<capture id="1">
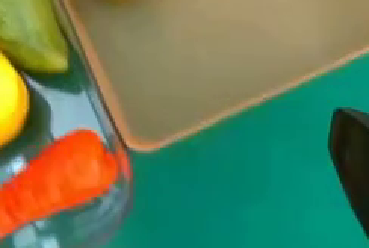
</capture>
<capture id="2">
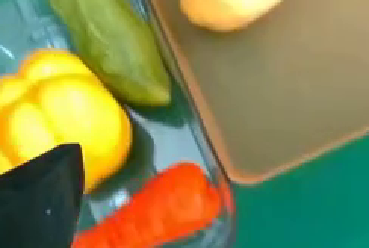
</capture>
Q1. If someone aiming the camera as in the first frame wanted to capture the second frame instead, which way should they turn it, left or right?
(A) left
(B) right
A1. A

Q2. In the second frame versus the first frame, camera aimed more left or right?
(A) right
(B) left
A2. B

